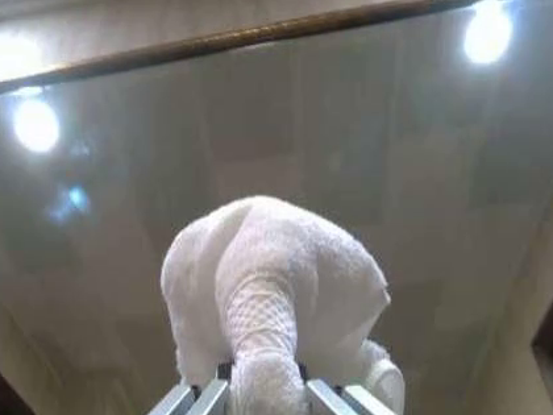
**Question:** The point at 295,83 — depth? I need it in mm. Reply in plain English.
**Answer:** The point at 295,83 is at a depth of 1256 mm.

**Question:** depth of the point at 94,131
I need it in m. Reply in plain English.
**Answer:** From the viewpoint of this photo, the point at 94,131 is 1.270 m away.

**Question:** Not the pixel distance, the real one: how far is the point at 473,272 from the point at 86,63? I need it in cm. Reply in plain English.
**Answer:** The 3D distance between the point at 473,272 and the point at 86,63 comes to 155.4 cm.

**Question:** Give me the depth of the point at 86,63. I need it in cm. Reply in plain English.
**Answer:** The distance from the camera to the point at 86,63 is 88.3 cm.

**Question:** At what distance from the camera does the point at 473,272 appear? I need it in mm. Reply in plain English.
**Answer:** The depth of the point at 473,272 is 1788 mm.

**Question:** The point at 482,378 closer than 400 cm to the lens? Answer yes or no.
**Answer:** yes

